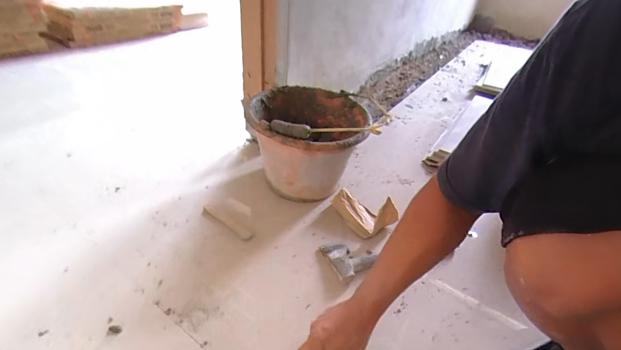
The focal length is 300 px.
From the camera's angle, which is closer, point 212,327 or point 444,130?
point 212,327

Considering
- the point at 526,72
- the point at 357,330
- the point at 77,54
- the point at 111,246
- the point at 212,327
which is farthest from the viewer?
the point at 77,54

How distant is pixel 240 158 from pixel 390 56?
911 mm

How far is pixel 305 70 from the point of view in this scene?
91.4 cm

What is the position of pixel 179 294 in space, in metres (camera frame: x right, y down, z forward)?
(-0.220, 0.202, 0.505)

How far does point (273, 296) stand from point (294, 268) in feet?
0.222

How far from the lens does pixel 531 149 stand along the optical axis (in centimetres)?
23.5

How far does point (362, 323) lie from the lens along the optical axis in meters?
0.389

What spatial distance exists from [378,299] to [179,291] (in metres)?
0.334

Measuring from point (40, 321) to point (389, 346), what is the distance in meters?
0.533

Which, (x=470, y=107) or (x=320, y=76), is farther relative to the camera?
(x=470, y=107)

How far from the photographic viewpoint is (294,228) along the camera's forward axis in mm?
647

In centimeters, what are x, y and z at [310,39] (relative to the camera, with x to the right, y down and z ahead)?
(-0.1, -36.3, 80.2)

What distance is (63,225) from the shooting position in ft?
1.982

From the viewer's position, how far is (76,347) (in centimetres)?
42.6

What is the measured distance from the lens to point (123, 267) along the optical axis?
0.541 m

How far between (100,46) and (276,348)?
180.9 centimetres

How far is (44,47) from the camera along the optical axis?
56.45 inches

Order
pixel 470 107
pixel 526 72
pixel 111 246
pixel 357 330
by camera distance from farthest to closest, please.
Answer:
pixel 470 107 → pixel 111 246 → pixel 357 330 → pixel 526 72

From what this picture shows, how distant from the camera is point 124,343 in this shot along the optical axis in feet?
1.422

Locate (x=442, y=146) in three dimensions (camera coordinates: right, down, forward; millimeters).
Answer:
(405, -89, 917)

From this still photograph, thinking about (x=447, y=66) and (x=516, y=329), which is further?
(x=447, y=66)

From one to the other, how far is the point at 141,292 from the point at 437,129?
101.6 centimetres
